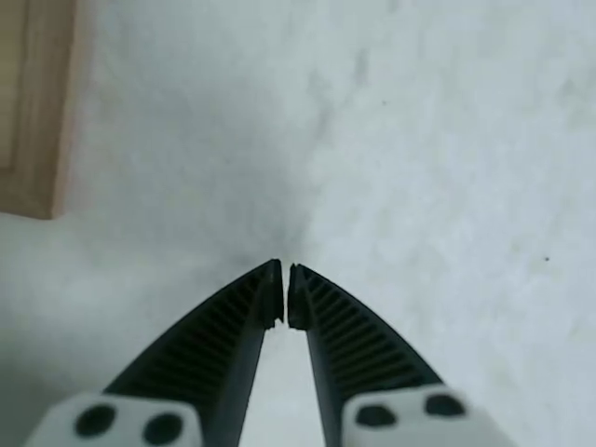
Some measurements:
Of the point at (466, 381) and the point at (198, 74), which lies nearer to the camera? Weighing the point at (466, 381) against the point at (198, 74) for camera distance, the nearer is the point at (198, 74).
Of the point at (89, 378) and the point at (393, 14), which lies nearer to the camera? Weighing the point at (89, 378) against the point at (393, 14) for camera distance, the nearer is the point at (393, 14).
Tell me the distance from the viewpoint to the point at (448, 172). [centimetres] Relative to the camera, the point at (448, 172) sits at a depth of 12.3 centimeters.
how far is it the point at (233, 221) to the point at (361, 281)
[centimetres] The straight-line distance between the point at (233, 221) and the point at (361, 281) is 4.3 centimeters.
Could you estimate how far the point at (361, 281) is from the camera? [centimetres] The range from the camera to the point at (361, 281) is 13.0 centimeters.
